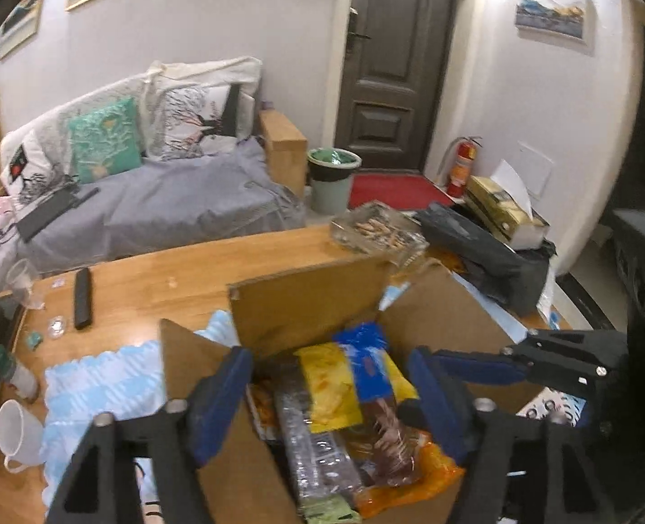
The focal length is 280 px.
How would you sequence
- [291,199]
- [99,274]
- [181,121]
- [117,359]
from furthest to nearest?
[181,121] > [291,199] > [99,274] > [117,359]

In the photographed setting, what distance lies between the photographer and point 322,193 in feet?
4.738

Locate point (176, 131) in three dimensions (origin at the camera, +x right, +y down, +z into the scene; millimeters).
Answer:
(-712, -645, 1108)

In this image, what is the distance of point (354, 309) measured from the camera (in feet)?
0.771

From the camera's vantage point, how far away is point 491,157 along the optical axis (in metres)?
1.609

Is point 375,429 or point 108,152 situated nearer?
point 375,429

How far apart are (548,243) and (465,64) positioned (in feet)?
5.969

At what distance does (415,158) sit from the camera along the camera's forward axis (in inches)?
84.45

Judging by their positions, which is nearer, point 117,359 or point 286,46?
point 117,359

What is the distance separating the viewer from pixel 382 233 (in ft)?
1.769

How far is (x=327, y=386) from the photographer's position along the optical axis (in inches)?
7.20

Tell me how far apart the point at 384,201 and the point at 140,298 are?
1.639 m

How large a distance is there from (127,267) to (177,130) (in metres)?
1.002

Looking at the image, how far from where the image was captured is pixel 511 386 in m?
0.154

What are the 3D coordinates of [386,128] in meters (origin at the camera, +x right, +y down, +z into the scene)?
(0.476, -1.024, 1.901)

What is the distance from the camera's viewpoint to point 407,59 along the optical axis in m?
1.544

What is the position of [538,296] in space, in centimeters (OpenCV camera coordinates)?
(37.3, 5.5, 37.1)

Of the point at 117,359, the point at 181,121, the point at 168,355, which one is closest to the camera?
the point at 168,355

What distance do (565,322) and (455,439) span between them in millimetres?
565

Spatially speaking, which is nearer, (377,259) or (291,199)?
(377,259)

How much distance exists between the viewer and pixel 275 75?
126.4 centimetres

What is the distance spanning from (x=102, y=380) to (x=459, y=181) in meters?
2.220

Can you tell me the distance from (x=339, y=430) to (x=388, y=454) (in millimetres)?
40
